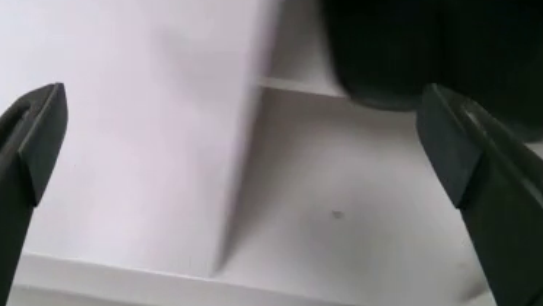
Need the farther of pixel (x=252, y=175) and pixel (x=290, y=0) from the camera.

pixel (x=252, y=175)

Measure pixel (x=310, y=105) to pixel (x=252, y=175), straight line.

approximately 0.110m

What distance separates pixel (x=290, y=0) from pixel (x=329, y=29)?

approximately 0.048m

